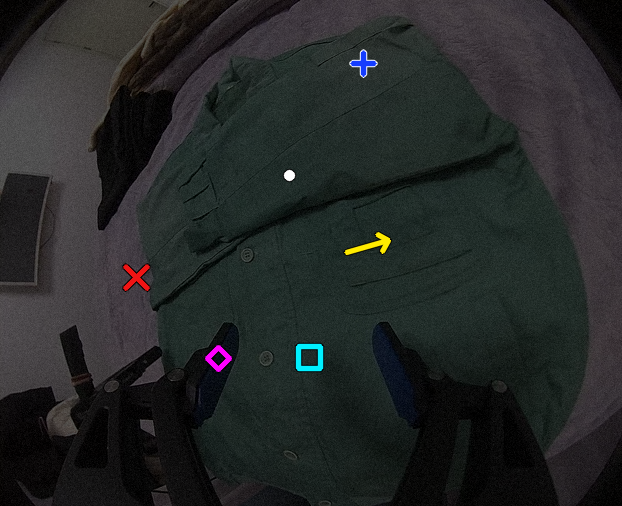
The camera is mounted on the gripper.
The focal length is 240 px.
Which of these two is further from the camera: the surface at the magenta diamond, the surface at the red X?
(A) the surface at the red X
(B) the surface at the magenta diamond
(A) the surface at the red X
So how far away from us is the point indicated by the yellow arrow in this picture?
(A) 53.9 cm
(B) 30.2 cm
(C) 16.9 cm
(C) 16.9 cm
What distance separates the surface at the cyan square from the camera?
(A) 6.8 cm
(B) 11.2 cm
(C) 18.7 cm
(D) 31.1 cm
(C) 18.7 cm
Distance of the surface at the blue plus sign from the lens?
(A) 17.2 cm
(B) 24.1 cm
(A) 17.2 cm
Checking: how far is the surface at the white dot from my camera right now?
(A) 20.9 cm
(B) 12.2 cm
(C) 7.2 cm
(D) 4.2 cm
(A) 20.9 cm
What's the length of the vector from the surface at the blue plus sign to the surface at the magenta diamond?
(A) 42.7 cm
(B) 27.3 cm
(B) 27.3 cm
